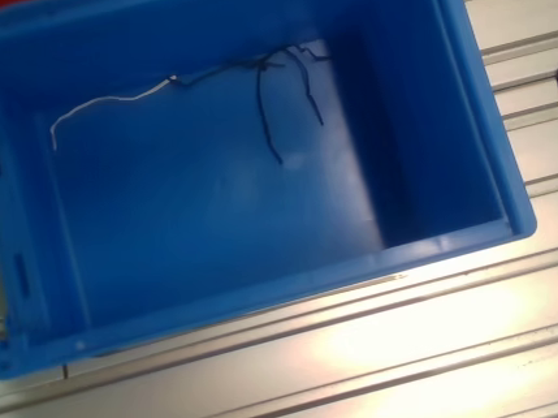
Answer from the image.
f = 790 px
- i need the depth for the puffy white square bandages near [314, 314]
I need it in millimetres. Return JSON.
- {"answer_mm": null}
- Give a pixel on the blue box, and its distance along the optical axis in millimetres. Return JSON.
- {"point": [236, 134], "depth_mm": 447}
